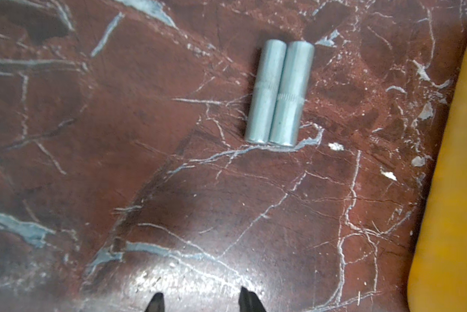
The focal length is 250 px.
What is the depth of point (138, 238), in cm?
12.0
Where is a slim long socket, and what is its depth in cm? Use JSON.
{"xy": [275, 47], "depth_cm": 12.1}
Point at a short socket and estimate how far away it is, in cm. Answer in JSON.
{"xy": [300, 50], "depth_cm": 12.2}
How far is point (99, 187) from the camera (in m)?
0.113
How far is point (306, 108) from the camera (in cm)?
14.2
